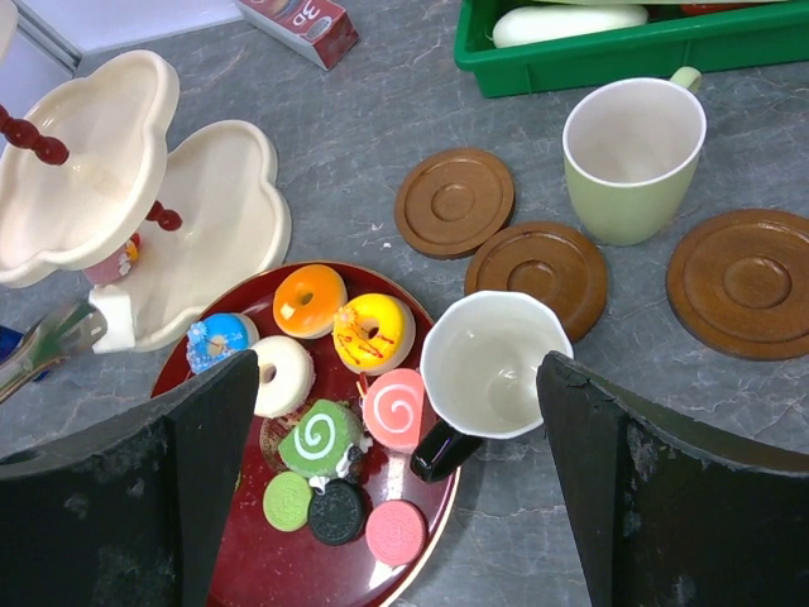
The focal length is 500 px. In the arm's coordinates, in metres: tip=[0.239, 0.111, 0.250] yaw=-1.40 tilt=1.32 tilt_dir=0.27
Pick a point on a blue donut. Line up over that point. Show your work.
Blue donut: pixel (218, 335)
Where the gripper would land: (483, 431)
Gap right in the image ~ -0.248 m
Gap up in the image ~ 0.112 m
Image right, in the arm's axes = (cos(yaw), sin(yaw)) = (cos(-1.40), sin(-1.40)) = (0.170, -0.985)
Image up, in the arm's axes = (-sin(yaw), cos(yaw)) = (0.985, 0.170)
Move = gap right * image right + gap up * image up = -0.248 * (0.170, -0.985) + 0.112 * (0.985, 0.170) = (0.068, 0.263) m
Target = tip + move = (0.239, 0.111) + (0.068, 0.263) = (0.307, 0.374) m
Distance to move = sqrt(0.068**2 + 0.263**2) = 0.272 m
Lined up before the move (within 0.02 m)? 0.272 >= 0.02, so no
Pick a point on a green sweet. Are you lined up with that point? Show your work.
Green sweet: pixel (312, 449)
Where the gripper would land: (483, 431)
Gap right in the image ~ -0.142 m
Gap up in the image ~ 0.007 m (as if seen from straight overhead; perspective puts the point's pixel below the landing spot)
Image right, in the arm's axes = (cos(yaw), sin(yaw)) = (cos(-1.40), sin(-1.40)) = (0.170, -0.985)
Image up, in the arm's axes = (-sin(yaw), cos(yaw)) = (0.985, 0.170)
Move = gap right * image right + gap up * image up = -0.142 * (0.170, -0.985) + 0.007 * (0.985, 0.170) = (-0.017, 0.141) m
Target = tip + move = (0.239, 0.111) + (-0.017, 0.141) = (0.222, 0.252) m
Distance to move = sqrt((-0.017)**2 + 0.141**2) = 0.142 m
Lined up (within 0.02 m)? 0.142 >= 0.02, so no
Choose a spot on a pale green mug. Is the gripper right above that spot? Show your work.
Pale green mug: pixel (633, 138)
Where the gripper would land: (483, 431)
Gap right in the image ~ 0.116 m
Gap up in the image ~ 0.205 m
Image right, in the arm's axes = (cos(yaw), sin(yaw)) = (cos(-1.40), sin(-1.40)) = (0.170, -0.985)
Image up, in the arm's axes = (-sin(yaw), cos(yaw)) = (0.985, 0.170)
Move = gap right * image right + gap up * image up = 0.116 * (0.170, -0.985) + 0.205 * (0.985, 0.170) = (0.222, -0.079) m
Target = tip + move = (0.239, 0.111) + (0.222, -0.079) = (0.461, 0.032) m
Distance to move = sqrt(0.222**2 + (-0.079)**2) = 0.236 m
Lined up (within 0.02 m)? 0.236 >= 0.02, so no
